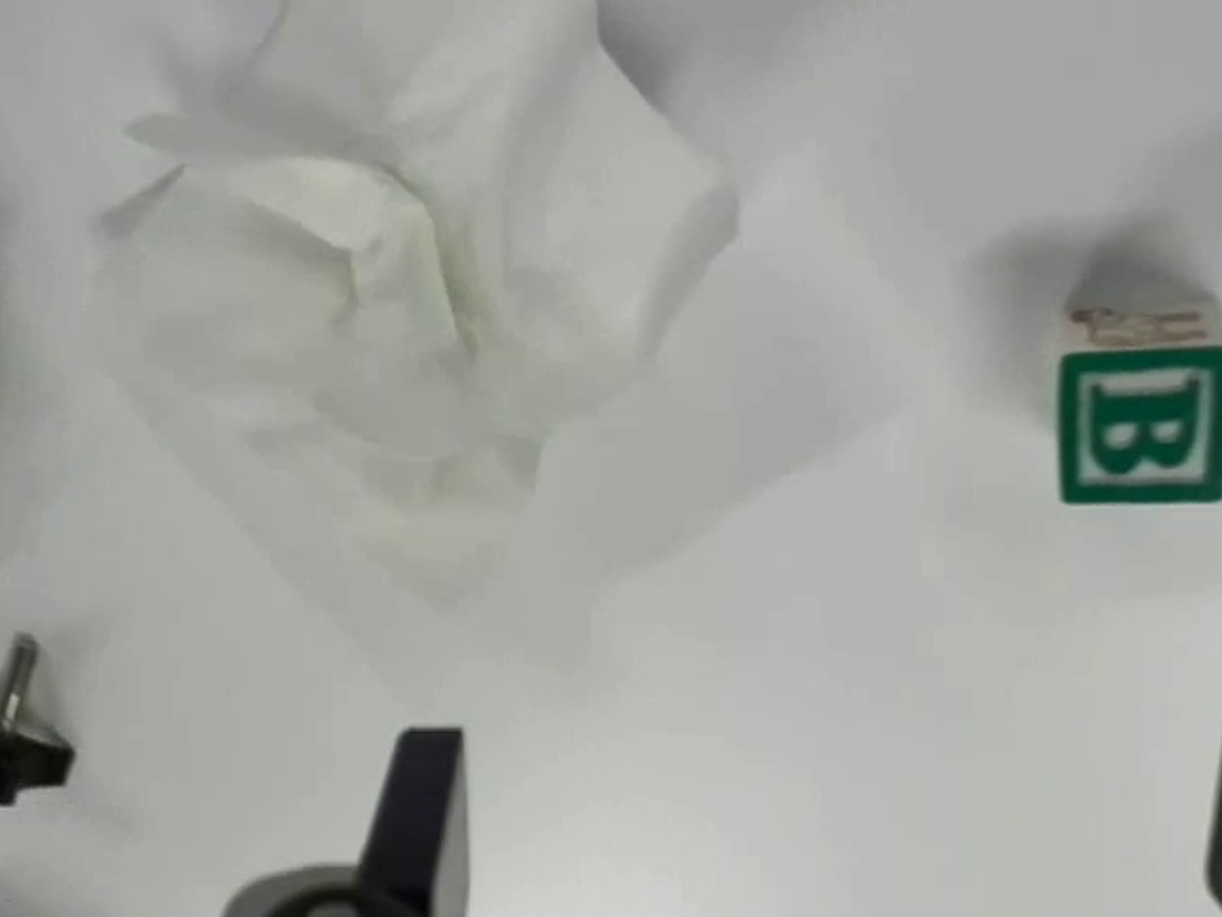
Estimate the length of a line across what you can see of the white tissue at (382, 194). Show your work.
Actual size ≈ 11.2 cm
Edge pixels: (231, 84), (634, 377)
Apparent size = √((634 - 231)² + (377 - 84)²) = 498 px
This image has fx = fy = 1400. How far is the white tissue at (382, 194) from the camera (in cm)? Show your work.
Depth = focal length · actual size / apparent size = 1400 · 11.2 / 498 = 31.5 cm
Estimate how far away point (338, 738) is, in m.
0.405
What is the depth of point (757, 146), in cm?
29.1
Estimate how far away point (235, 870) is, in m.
0.445
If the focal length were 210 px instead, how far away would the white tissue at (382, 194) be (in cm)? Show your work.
Depth = focal length · actual size / apparent size = 210 · 11.2 / 498 = 4.7 cm
